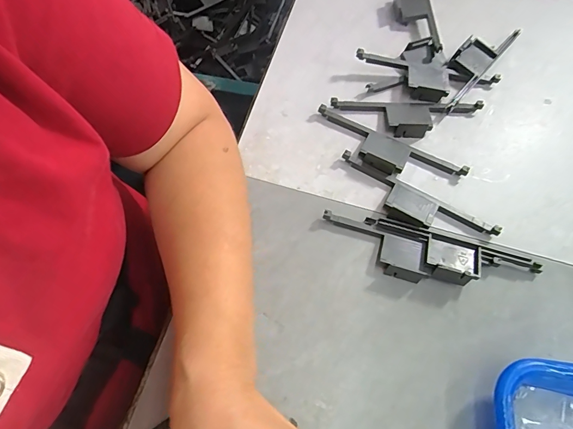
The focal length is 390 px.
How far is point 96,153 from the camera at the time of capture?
201 mm

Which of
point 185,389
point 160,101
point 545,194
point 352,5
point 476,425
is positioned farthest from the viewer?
point 352,5

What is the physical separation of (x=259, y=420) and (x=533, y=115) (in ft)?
1.210

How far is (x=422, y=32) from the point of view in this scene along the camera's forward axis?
397 mm

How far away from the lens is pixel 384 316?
293 millimetres

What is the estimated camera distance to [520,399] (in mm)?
265

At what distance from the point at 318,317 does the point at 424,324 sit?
0.078 meters

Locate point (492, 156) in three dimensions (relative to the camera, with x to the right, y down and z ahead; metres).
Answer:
(0.185, -0.052, 0.355)

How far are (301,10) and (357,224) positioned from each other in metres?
0.264

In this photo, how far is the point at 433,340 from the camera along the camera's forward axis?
0.938ft

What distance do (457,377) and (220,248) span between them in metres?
0.191

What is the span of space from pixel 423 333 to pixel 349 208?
4.38 inches

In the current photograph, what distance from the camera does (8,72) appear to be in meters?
0.153

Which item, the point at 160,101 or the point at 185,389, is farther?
the point at 160,101

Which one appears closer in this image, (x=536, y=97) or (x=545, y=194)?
(x=545, y=194)

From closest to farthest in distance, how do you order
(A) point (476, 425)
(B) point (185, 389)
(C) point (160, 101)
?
(B) point (185, 389) → (C) point (160, 101) → (A) point (476, 425)

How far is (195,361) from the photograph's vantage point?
0.636ft

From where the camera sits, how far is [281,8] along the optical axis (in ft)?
2.436

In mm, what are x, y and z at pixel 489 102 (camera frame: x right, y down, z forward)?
(198, -110, 384)

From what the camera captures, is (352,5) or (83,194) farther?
(352,5)

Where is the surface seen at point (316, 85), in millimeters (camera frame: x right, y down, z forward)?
(29, -126, 384)

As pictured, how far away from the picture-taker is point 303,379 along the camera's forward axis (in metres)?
0.274

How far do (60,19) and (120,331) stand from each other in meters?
0.208
